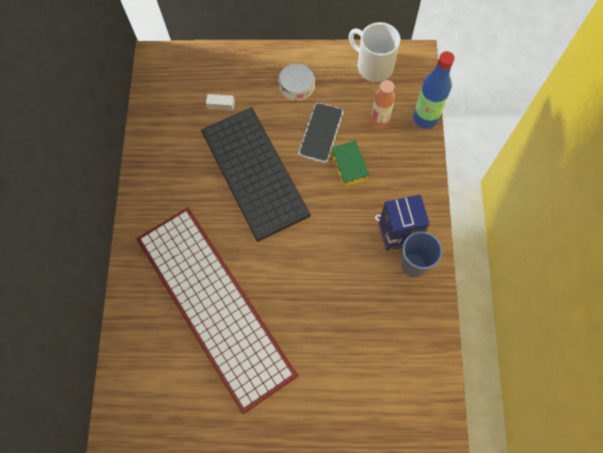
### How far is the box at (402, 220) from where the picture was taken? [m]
1.18

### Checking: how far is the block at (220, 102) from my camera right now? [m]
1.39

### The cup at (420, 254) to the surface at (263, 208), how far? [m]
0.35

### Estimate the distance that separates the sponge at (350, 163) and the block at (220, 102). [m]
0.34

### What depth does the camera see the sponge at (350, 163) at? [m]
1.33

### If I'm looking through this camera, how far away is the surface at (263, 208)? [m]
1.31

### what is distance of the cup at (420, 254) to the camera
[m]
1.27

